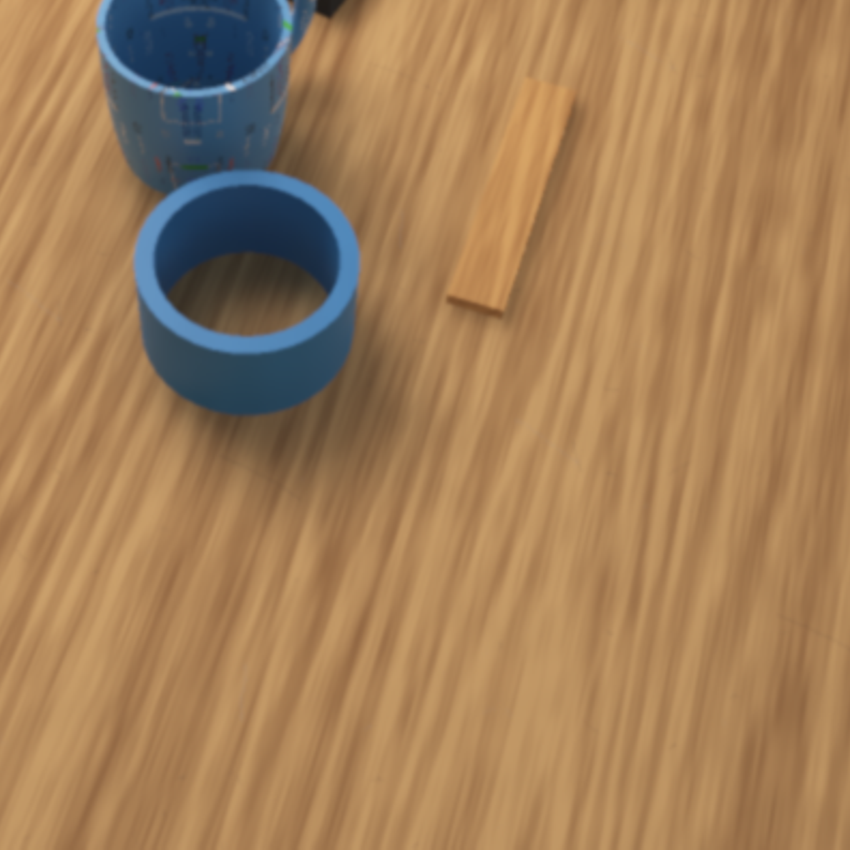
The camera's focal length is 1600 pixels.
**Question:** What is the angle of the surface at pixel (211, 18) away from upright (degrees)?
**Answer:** 3

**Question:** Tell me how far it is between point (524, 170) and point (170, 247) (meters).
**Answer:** 0.171

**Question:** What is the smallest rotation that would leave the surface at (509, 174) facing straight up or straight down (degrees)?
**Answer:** 0

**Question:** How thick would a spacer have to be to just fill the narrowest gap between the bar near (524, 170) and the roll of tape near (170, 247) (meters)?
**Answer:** 0.041

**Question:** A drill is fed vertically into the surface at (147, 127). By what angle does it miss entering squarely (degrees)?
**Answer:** 88

